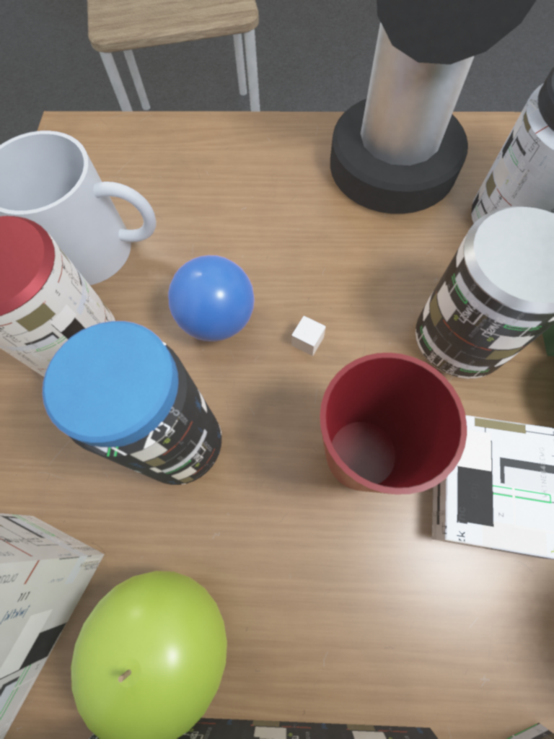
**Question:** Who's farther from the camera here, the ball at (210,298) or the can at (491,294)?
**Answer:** ball

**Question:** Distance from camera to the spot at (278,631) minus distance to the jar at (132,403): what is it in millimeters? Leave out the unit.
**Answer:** 89

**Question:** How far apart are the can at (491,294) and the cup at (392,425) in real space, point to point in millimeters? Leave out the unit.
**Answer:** 109

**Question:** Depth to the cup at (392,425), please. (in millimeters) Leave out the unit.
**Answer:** 296

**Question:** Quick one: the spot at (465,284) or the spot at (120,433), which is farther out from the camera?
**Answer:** spot at (465,284)

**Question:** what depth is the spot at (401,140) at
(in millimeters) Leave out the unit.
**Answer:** 344

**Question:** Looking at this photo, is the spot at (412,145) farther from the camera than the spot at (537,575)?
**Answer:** Yes

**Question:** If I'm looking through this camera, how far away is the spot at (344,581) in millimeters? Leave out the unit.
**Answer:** 278

